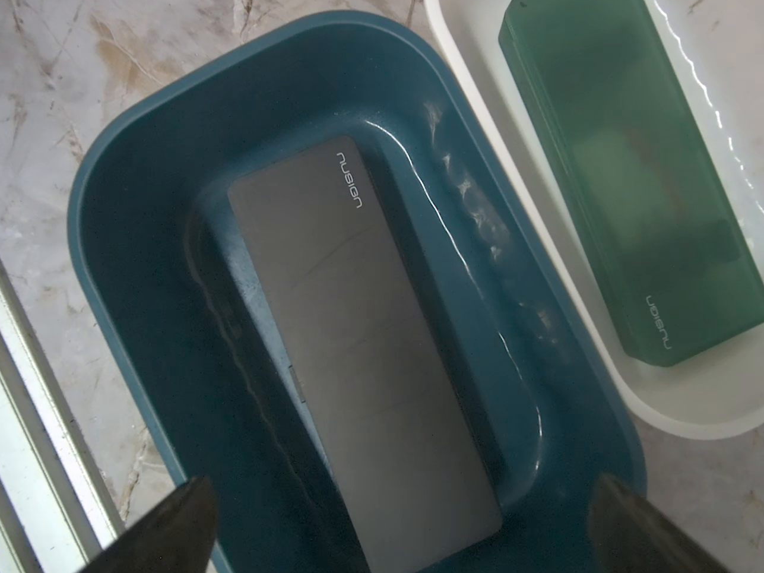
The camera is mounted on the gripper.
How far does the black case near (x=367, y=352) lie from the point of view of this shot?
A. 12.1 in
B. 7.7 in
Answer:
B. 7.7 in
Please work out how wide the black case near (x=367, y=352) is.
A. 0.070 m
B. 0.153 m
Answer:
A. 0.070 m
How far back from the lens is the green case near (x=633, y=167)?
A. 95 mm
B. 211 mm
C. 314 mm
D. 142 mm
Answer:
B. 211 mm
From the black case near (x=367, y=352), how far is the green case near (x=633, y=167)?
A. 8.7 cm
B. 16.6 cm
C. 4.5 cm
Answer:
B. 16.6 cm
